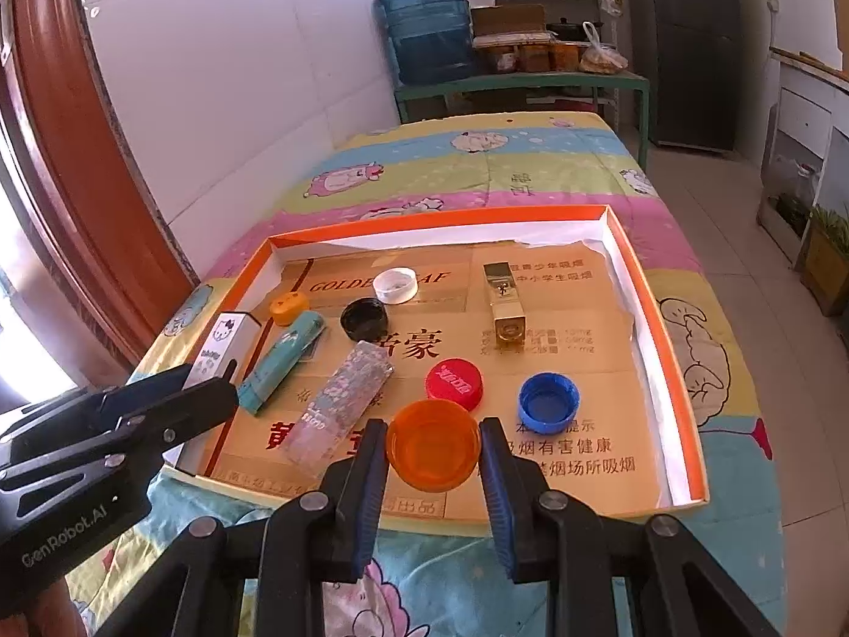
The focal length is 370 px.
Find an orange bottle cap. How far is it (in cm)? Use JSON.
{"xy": [433, 439], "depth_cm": 11.8}
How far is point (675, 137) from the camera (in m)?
1.599
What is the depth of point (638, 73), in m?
1.529
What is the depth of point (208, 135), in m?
0.356
